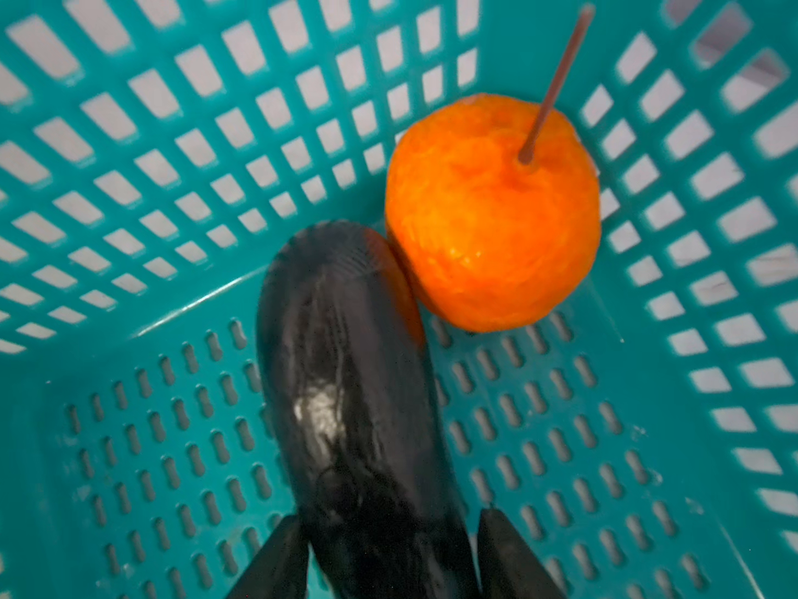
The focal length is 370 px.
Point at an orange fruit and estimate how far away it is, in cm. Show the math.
Position in the image: (492, 223)
Edge pixels: (445, 107), (545, 315)
Apparent span = √((545 - 445)² + (315 - 107)²) = 231 px
Actual span ≈ 5.7 cm
Depth = focal length · actual span / apparent span = 370 · 5.7 / 231 = 9.1 cm
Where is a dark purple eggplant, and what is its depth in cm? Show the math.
Position in the image: (346, 367)
Edge pixels: (285, 465), (440, 432)
Apparent span = √((440 - 285)² + (465 - 432)²) = 158 px
Actual span ≈ 3.5 cm
Depth = focal length · actual span / apparent span = 370 · 3.5 / 158 = 8.2 cm
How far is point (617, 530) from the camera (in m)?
0.112
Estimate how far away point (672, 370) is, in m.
0.113
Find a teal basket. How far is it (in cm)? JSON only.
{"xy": [107, 152], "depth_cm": 8.3}
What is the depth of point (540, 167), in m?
0.084
